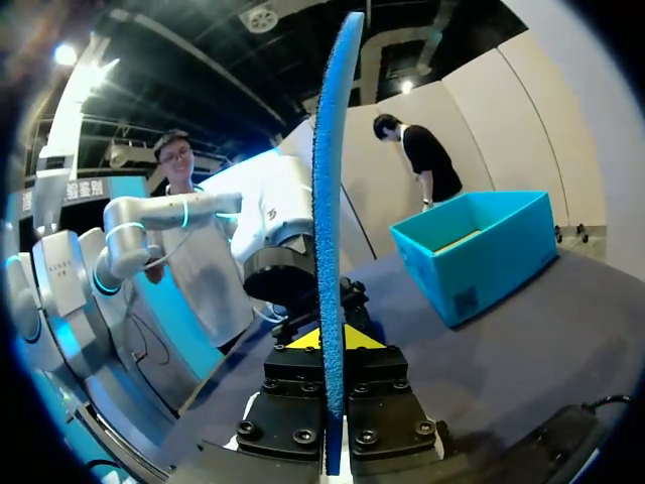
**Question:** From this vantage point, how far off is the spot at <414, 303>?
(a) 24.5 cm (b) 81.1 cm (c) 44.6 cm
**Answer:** (c)

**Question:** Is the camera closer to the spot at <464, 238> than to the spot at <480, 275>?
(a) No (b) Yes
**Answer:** (a)

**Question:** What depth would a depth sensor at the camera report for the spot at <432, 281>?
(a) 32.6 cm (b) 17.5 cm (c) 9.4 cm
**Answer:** (a)

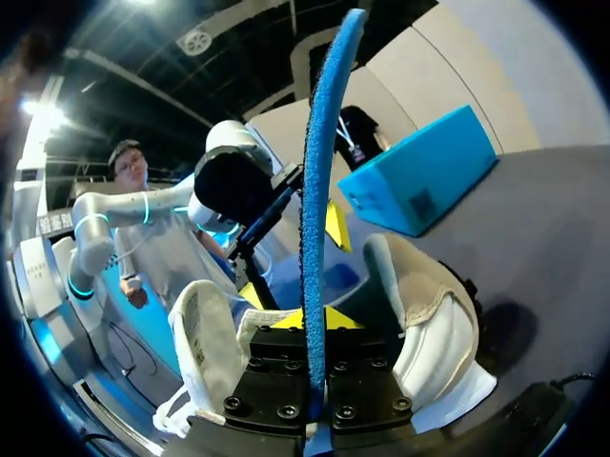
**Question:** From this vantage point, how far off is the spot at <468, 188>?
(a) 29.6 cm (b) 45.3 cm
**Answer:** (a)

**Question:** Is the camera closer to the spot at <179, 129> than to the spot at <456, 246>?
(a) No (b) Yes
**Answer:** (a)

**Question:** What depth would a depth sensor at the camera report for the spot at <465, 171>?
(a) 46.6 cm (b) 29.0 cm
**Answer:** (b)

